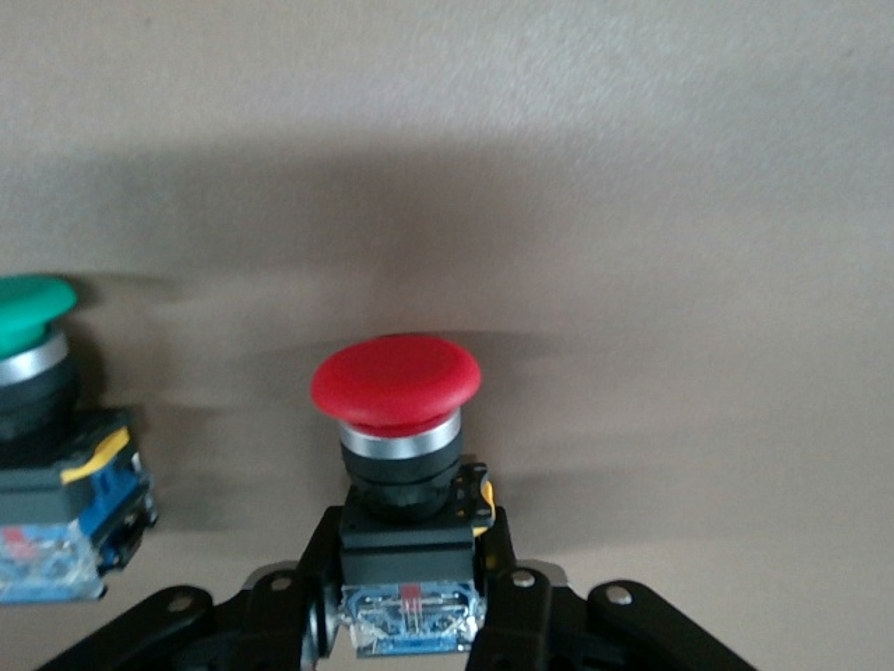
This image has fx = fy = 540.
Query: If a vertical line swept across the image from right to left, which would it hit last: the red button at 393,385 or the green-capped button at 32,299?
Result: the green-capped button
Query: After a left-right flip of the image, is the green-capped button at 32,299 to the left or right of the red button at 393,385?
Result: right
